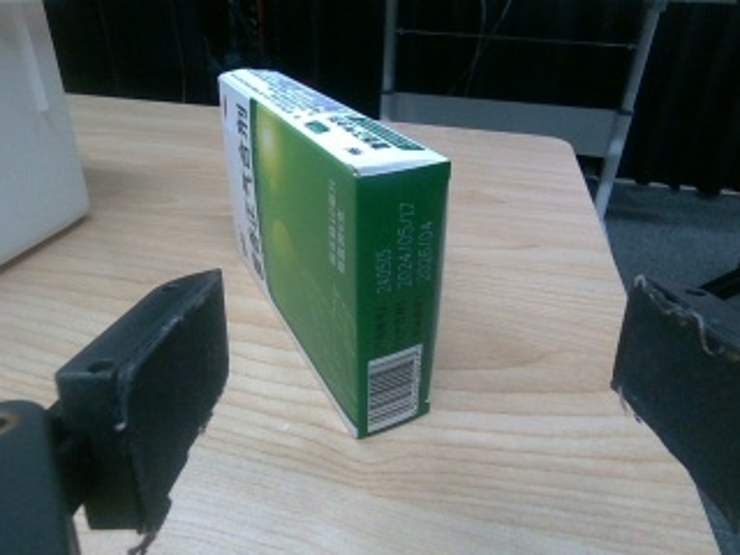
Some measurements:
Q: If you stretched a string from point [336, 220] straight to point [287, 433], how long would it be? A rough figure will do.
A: 76 millimetres
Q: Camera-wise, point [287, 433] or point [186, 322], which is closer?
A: Point [186, 322] is the nearer one.
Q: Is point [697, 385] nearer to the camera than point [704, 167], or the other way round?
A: Point [697, 385] is closer to the camera.
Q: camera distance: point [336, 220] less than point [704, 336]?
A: no
